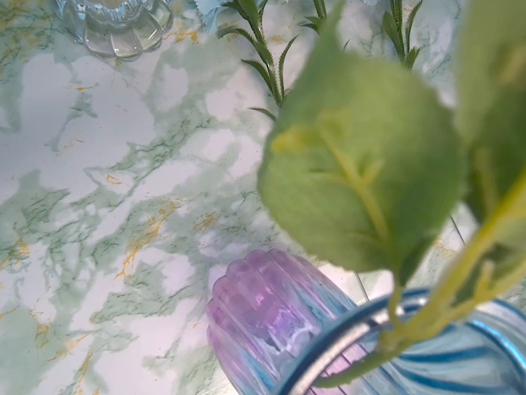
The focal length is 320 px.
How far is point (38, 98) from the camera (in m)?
0.251
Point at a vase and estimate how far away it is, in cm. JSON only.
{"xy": [113, 9], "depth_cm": 23.5}
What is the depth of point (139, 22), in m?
0.259
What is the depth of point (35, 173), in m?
0.252
